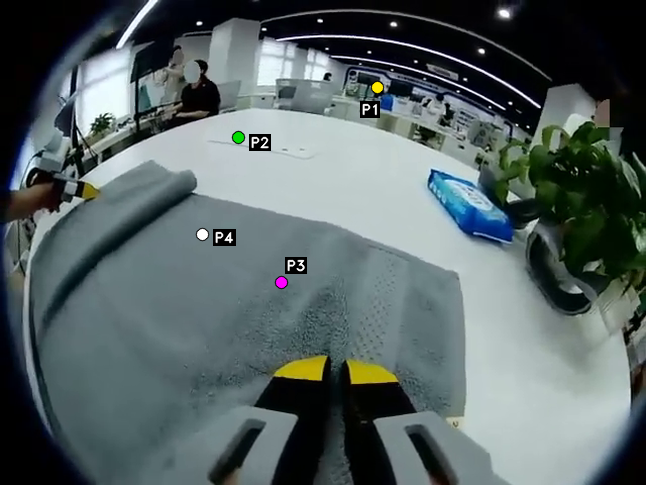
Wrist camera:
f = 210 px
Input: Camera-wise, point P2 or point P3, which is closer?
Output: It looks like point P3 is nearer.
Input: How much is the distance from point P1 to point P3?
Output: They're about 596.0 centimeters apart.
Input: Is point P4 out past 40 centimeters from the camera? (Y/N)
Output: N
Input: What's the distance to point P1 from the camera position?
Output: Roughly 401.8 centimeters from the viewpoint.
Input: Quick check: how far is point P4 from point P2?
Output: The distance is about 40.1 centimeters.
